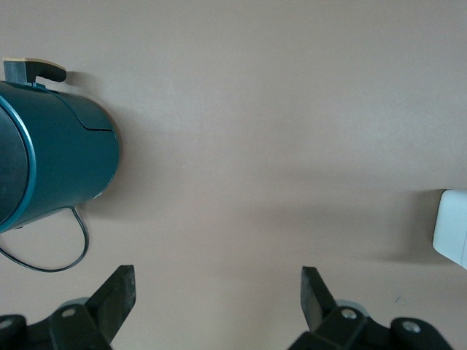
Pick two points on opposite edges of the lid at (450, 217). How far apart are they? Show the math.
Actual size ≈ 13.9 cm
Edges: (450, 189), (450, 258)
Apparent size = 258 − 189 = 69 px
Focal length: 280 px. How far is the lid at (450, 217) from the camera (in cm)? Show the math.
Depth = focal length × actual size ÷ apparent size = 280 × 13.9 ÷ 69 = 56.4 cm
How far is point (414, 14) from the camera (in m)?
0.56
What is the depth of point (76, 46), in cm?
57.2
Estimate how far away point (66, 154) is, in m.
0.42
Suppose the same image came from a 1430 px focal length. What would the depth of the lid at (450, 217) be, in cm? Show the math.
Depth = focal length × actual size ÷ apparent size = 1430 × 13.9 ÷ 69 = 288.1 cm
